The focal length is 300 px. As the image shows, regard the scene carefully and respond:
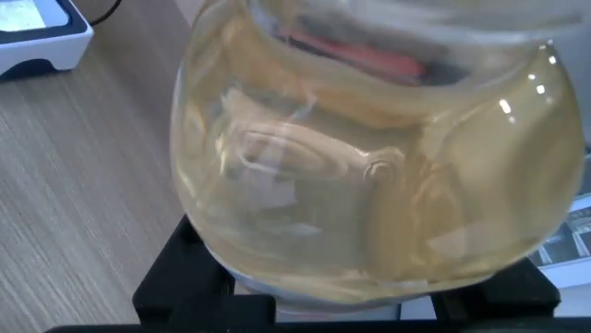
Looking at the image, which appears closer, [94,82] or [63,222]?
[63,222]

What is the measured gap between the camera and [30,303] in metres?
0.25

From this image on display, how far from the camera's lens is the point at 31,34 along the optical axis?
0.911 ft

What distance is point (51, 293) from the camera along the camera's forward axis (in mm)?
259

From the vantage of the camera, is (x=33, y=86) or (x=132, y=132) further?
(x=132, y=132)

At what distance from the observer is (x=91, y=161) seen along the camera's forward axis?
33.4 cm

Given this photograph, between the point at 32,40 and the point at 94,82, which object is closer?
the point at 32,40

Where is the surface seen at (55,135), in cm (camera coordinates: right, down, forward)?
(-25.2, -3.0, 31.7)

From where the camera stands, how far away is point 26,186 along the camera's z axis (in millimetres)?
277

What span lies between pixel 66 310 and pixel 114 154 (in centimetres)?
17.2

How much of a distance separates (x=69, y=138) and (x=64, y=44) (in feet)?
0.32

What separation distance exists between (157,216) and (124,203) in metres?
0.04

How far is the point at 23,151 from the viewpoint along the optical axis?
11.34 inches

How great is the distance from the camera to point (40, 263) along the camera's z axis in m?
0.26

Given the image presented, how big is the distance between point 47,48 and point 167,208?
209 mm

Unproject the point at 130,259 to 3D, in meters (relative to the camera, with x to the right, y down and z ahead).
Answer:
(-0.174, 0.103, 0.322)

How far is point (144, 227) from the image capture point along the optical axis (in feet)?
1.15

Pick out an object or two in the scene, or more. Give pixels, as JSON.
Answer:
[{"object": "bottle", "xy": [370, 203]}]
